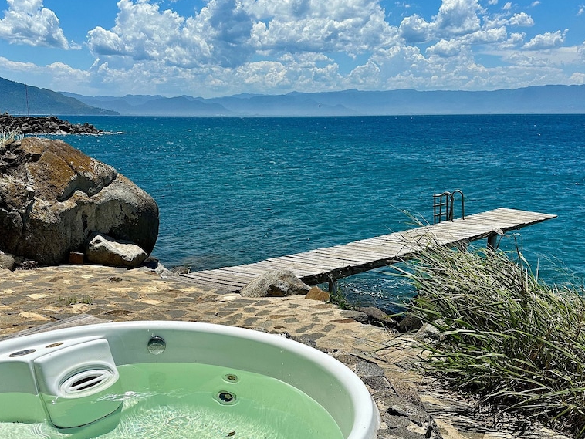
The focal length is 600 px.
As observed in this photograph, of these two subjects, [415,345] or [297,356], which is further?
[415,345]

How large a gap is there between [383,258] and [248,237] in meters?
7.21

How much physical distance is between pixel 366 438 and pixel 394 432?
0.29 metres

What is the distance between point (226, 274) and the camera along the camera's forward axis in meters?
10.0

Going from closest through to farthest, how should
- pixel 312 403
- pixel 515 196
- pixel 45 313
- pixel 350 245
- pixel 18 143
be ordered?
1. pixel 312 403
2. pixel 45 313
3. pixel 18 143
4. pixel 350 245
5. pixel 515 196

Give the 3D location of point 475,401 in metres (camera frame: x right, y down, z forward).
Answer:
(1.50, 1.50, 4.92)

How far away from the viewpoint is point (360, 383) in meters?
3.63

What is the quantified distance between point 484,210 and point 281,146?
4188 cm

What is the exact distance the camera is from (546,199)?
27930 mm

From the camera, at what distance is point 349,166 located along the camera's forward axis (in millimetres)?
42095

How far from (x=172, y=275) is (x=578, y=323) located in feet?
21.4

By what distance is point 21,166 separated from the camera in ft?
33.1

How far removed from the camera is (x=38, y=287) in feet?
25.5

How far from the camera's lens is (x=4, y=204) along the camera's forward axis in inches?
370

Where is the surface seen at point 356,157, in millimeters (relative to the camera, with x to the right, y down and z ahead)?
(5152, -4964, 49991)

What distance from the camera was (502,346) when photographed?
16.4 feet

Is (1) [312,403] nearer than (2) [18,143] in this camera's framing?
Yes

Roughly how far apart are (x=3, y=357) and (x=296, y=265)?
22.8 ft

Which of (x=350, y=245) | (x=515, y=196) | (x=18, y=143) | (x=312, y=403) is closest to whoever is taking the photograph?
(x=312, y=403)

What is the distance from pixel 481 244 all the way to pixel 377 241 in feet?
12.2

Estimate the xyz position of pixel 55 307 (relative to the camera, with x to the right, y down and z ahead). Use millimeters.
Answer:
(-2748, 1019, 6836)

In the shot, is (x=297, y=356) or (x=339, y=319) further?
(x=339, y=319)

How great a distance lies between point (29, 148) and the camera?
1033 centimetres
